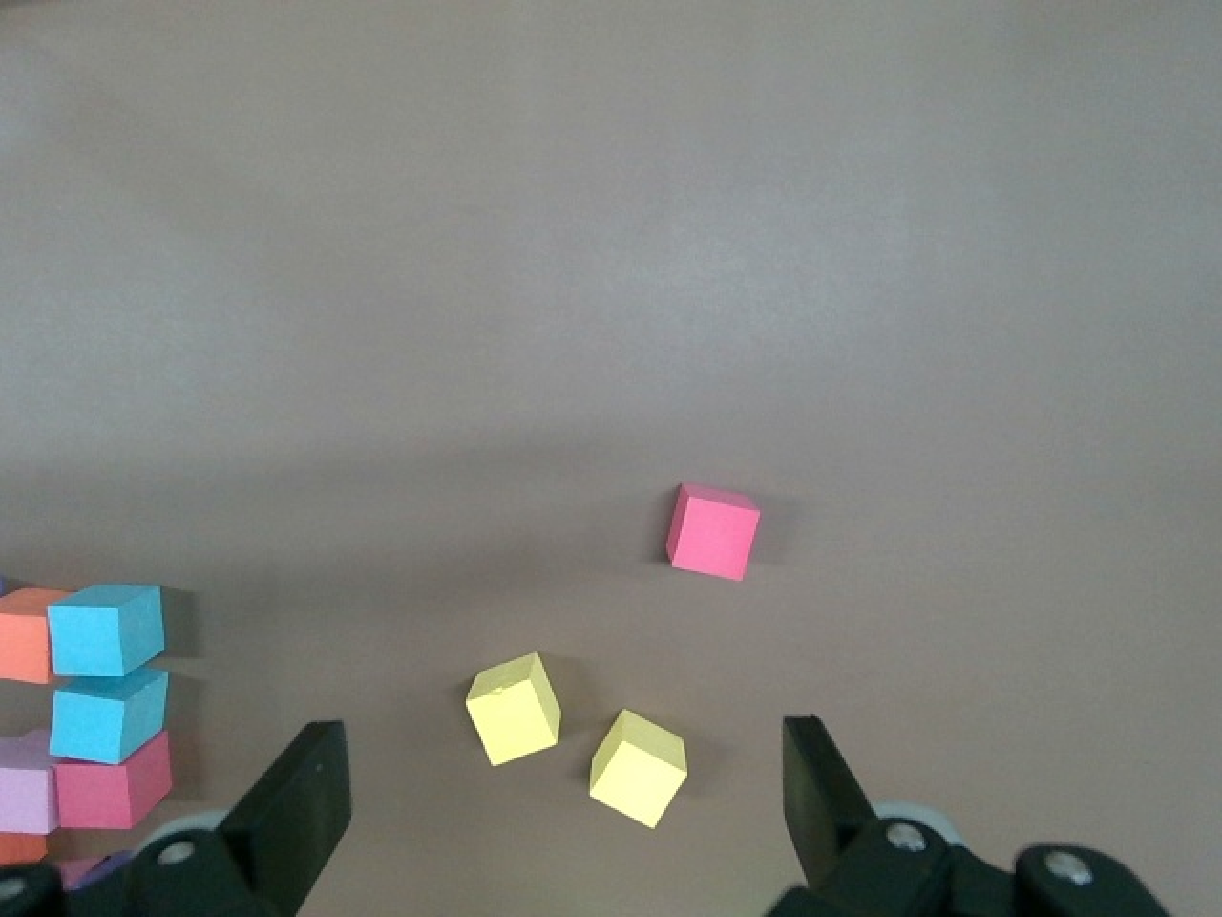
Q: Tell me how wide the loose pinkish-red cube is. Measure in m.
A: ~0.068 m
Q: Give me the depth of the loose pinkish-red cube. Measure in m.
A: ~0.590 m
